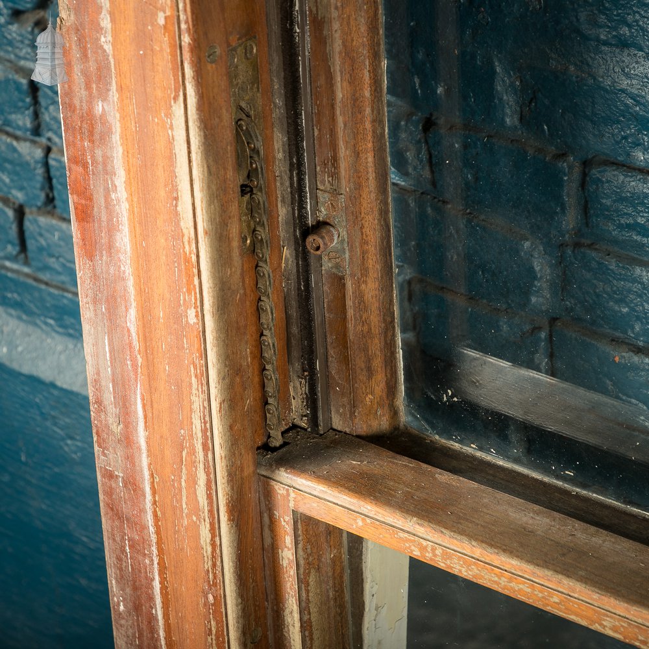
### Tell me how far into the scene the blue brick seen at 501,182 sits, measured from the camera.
approx. 158.5 centimetres

